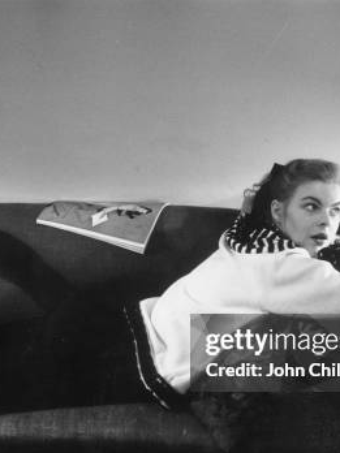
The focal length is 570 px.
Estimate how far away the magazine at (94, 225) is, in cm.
140.8
